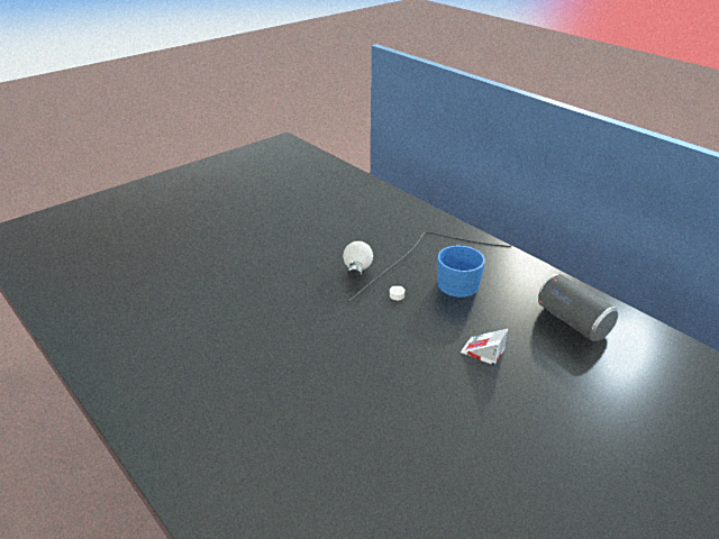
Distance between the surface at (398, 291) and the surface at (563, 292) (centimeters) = 28.6
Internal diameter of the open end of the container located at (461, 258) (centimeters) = 7.9
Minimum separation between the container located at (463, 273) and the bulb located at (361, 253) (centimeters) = 12.6
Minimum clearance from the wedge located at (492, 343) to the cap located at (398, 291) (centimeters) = 15.2
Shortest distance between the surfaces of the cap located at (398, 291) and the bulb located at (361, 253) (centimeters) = 6.0
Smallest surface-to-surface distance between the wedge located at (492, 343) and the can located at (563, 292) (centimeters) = 11.7
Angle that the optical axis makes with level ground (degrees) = 35
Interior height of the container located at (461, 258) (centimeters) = 5.1
